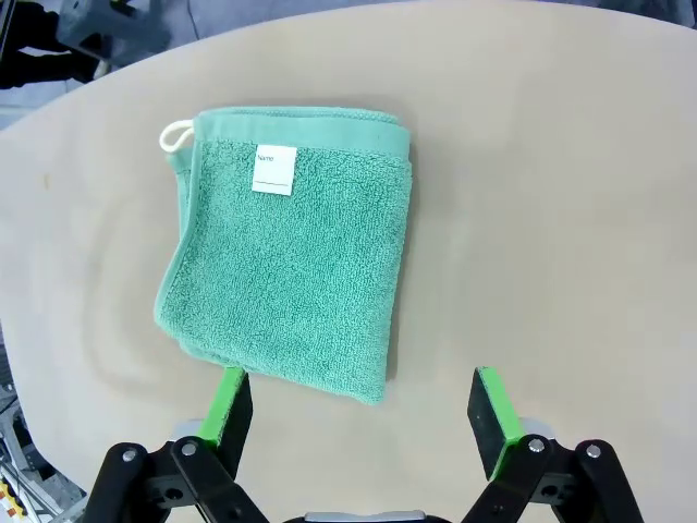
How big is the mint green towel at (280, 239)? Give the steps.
Actual size ≈ 17.9 cm
Edges: (265, 372), (297, 107)
Size in the image = sqrt((297 - 265)^2 + (372 - 107)^2) = 267 px
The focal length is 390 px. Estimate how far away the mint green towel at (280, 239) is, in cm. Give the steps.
Distance from the camera = focal length * actual size / size in the image = 390 * 17.9 / 267 = 26.1 cm
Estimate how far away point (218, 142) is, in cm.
25.2
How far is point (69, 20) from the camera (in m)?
0.993
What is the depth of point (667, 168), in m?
0.179
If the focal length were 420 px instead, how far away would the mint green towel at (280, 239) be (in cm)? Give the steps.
Distance from the camera = focal length * actual size / size in the image = 420 * 17.9 / 267 = 28.2 cm
